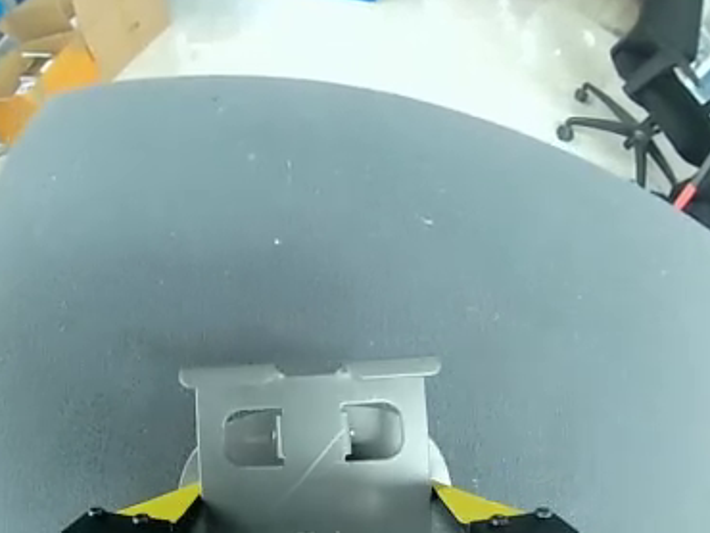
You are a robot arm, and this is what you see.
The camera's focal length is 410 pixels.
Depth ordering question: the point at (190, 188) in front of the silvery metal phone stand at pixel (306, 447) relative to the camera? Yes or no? No
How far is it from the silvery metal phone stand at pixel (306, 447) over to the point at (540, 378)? 12.3 cm
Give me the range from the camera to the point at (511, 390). 16.3 cm
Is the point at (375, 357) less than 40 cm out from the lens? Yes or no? Yes
